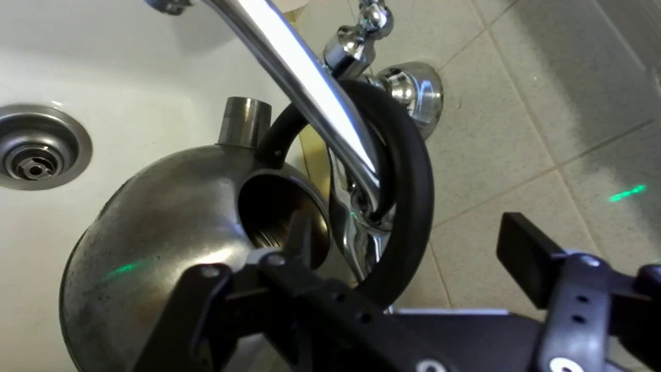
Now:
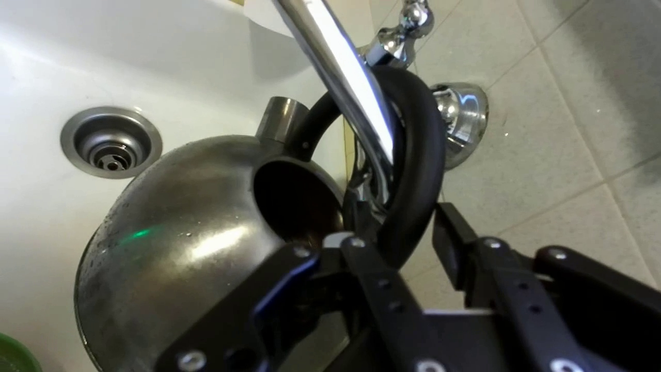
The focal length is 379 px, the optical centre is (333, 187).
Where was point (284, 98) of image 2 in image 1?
[243, 98]
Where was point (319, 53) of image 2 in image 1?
[302, 92]
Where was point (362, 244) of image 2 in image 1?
on the gripper
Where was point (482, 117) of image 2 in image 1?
[438, 98]
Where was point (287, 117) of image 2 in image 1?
[250, 119]
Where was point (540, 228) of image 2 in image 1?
[502, 207]
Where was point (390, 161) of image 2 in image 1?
[379, 184]
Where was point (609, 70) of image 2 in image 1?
[555, 61]
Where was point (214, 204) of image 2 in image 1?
[200, 238]
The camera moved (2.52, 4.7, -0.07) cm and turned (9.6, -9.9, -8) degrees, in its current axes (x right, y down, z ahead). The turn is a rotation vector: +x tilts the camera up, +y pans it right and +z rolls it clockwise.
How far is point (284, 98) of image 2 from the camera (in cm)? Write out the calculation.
In image 1: (243, 98)
Lens distortion: small
With the camera's turn undone = (243, 98) rotated by (-9.6, 9.9, 8) degrees = (320, 158)
Shift in y = 158 - 98 = 60 px
Pixels from centre = 158 - 187 = -29 px
Depth = (focal length × move down - pixels from centre × move ahead) / shift = (379 × 4.7 - (-29) × (-0.07)) / 60 = (1781.3 - 2.03) / 60 = 1779.27 / 60 = 29.7 cm
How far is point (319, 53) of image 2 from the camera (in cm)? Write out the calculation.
In image 1: (302, 92)
Lens distortion: small
With the camera's turn undone = (302, 92) rotated by (-9.6, 9.9, 8) degrees = (376, 158)
Shift in y = 158 - 53 = 105 px
Pixels from centre = 158 - 187 = -29 px
Depth = (focal length × move down - pixels from centre × move ahead) / shift = (379 × 4.7 - (-29) × (-0.07)) / 105 = (1781.3 - 2.03) / 105 = 1779.27 / 105 = 16.9 cm
